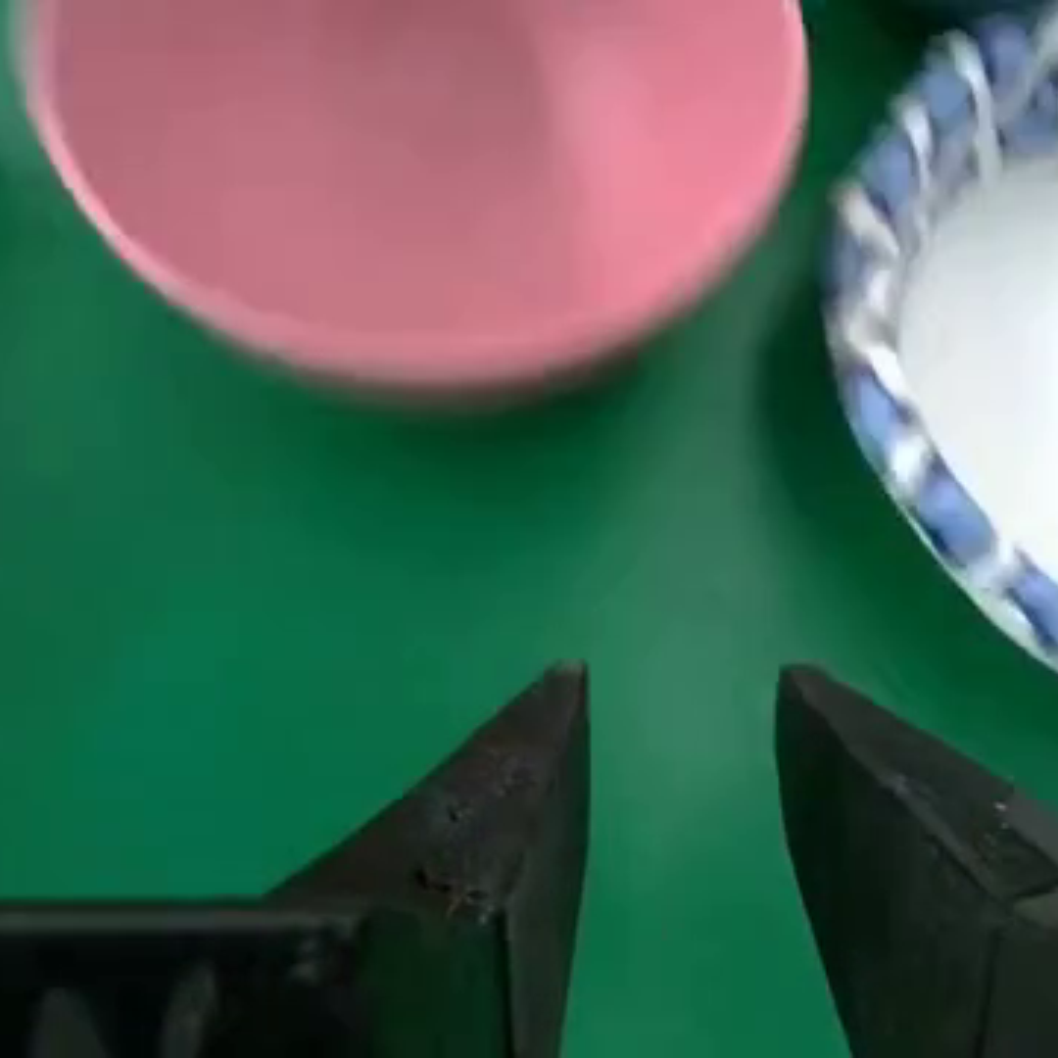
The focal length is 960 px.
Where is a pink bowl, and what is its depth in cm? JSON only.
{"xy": [430, 189], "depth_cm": 24.3}
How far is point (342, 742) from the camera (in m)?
0.221
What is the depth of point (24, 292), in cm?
23.9
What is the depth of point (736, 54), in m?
0.205
